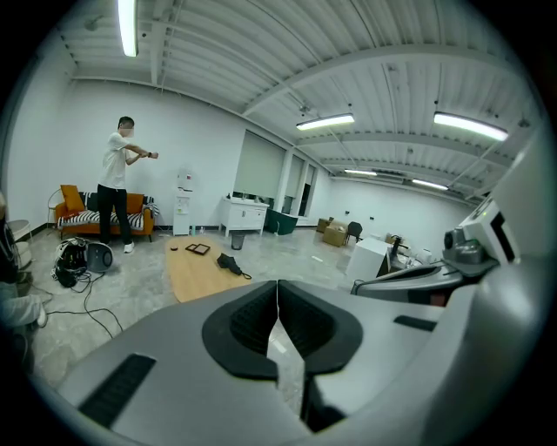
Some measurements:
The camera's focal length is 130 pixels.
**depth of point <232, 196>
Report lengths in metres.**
About 3.06 m.

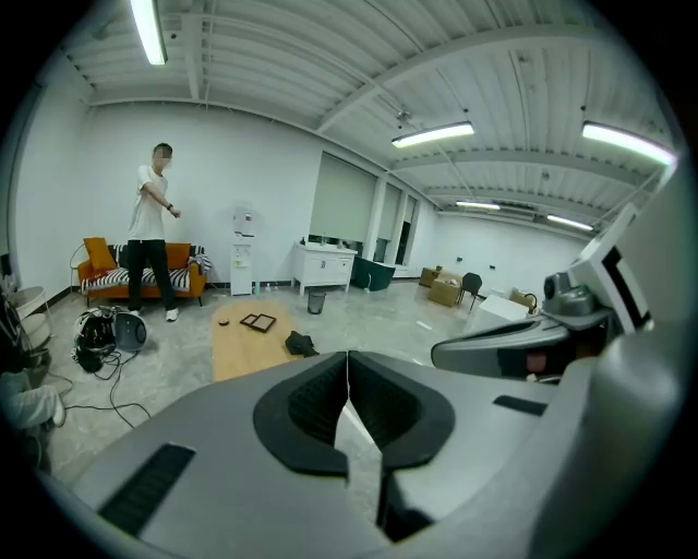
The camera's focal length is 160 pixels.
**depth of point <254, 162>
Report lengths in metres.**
About 1.86 m.

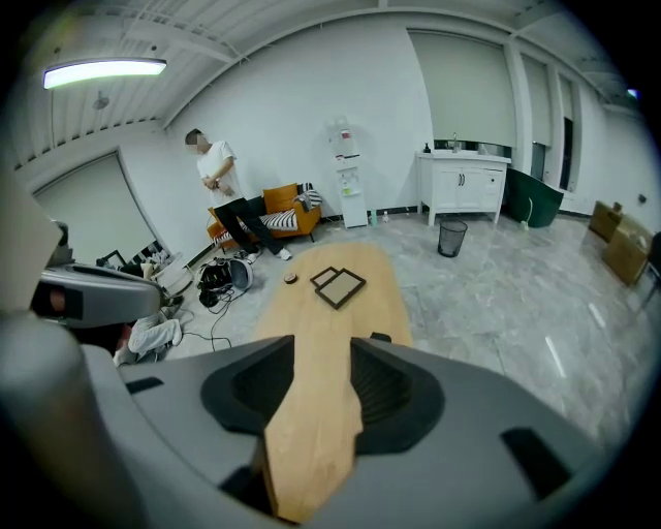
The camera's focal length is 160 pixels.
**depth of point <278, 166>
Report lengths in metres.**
About 1.83 m.

